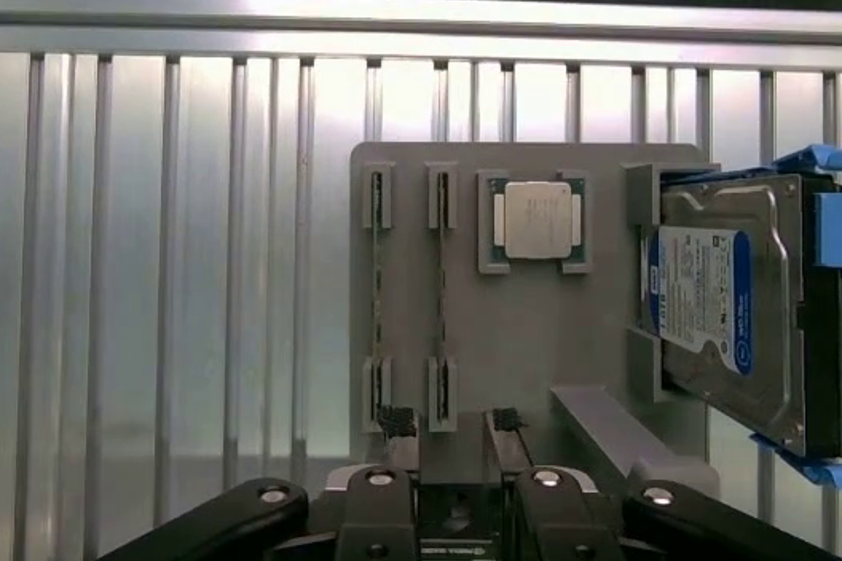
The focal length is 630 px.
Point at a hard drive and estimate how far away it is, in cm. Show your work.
Position in the image: (753, 321)
Endpoints: (750, 176), (753, 429)
Span in the image = sqrt((753 - 750)^2 + (429 - 176)^2) = 253 px
True span ≈ 10.1 cm
Distance from the camera = focal length * true span / span in the image = 630 * 10.1 / 253 = 25.2 cm
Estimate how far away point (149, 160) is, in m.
0.368
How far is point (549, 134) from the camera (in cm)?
37.5
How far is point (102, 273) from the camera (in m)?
0.365
